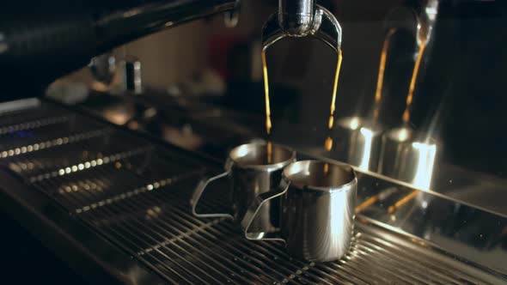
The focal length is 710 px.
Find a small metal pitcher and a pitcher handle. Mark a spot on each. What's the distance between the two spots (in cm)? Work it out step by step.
Small metal pitcher: at (311, 210), depth ≈ 46.9 cm
Pitcher handle: at (256, 209), depth ≈ 47.4 cm
Offset in the image plane ≈ 3.7 cm
Depth offset = 47.4 − 46.9 = 0.5 cm
Straight-line distance = √(offset in the image plane² + depth offset²) = √(3.7² + 0.5²) = 3.7 cm
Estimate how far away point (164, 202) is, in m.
0.585
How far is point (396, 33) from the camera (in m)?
0.540
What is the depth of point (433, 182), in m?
0.530
